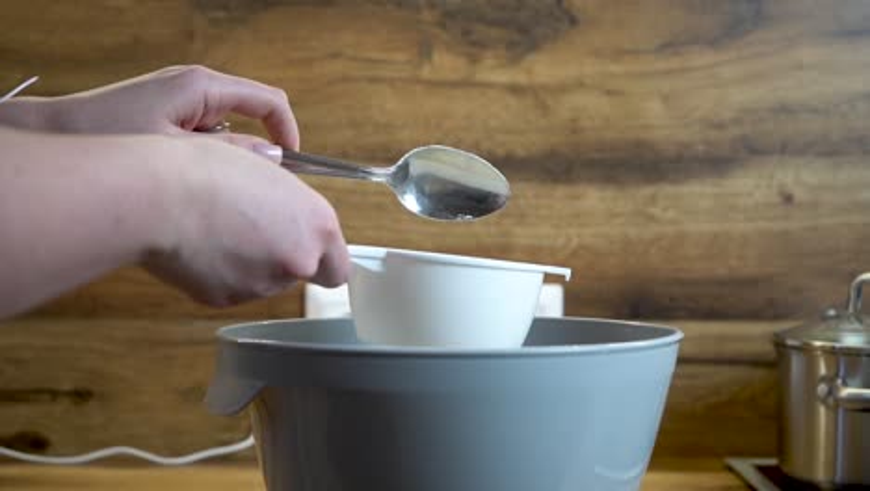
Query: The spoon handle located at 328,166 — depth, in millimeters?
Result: about 945 millimeters
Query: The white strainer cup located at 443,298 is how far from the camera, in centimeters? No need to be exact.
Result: about 89 centimeters
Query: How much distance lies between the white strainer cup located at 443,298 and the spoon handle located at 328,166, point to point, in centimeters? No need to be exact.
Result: about 11 centimeters
